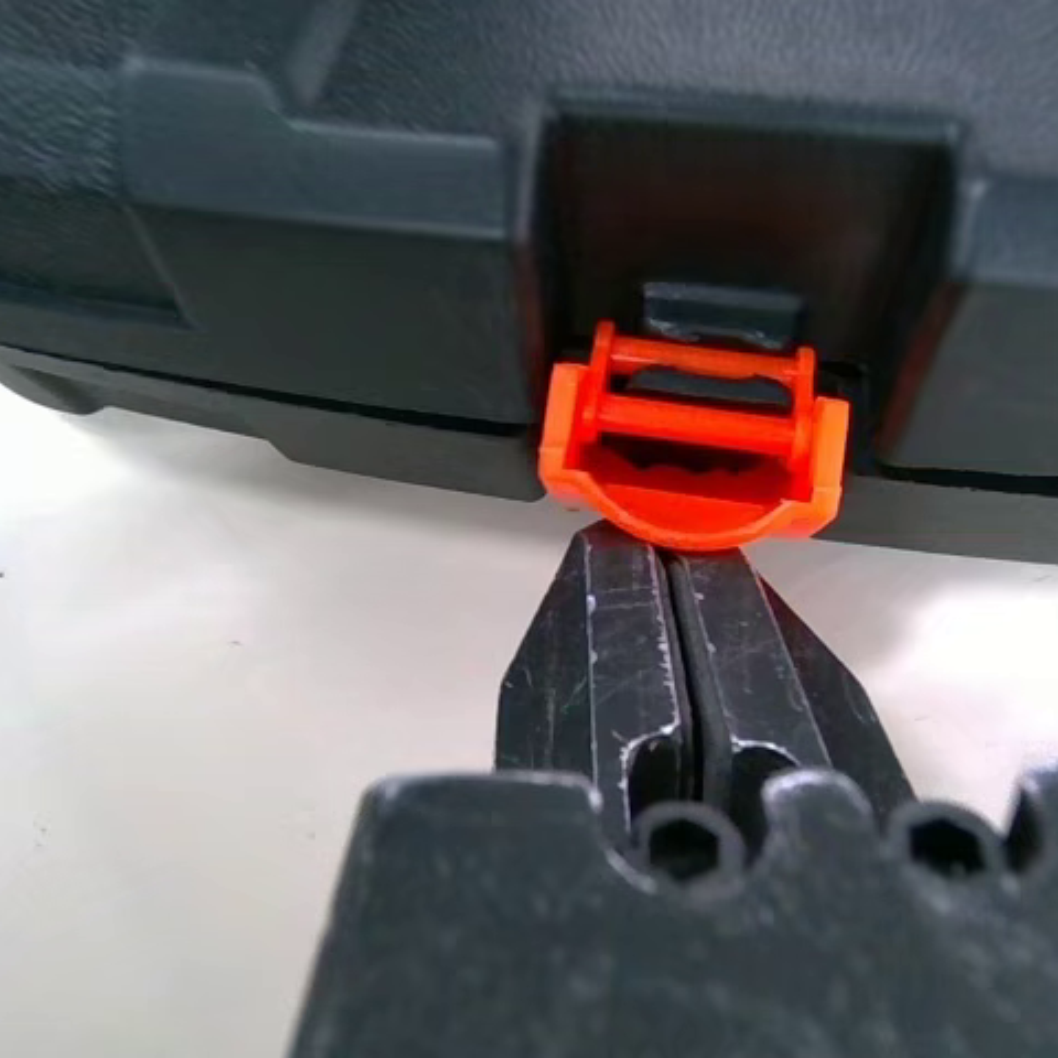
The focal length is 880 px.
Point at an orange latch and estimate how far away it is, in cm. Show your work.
Position in the image: (688, 472)
Endpoints: (546, 423), (843, 460)
Span in pixels = sqrt((843 - 546)^2 + (460 - 423)^2) = 299 px
Actual span ≈ 2.6 cm
Distance = focal length * actual span / span in pixels = 880 * 2.6 / 299 = 7.7 cm
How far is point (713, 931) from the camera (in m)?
0.05
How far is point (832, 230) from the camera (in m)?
0.07
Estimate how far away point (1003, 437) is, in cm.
7.9
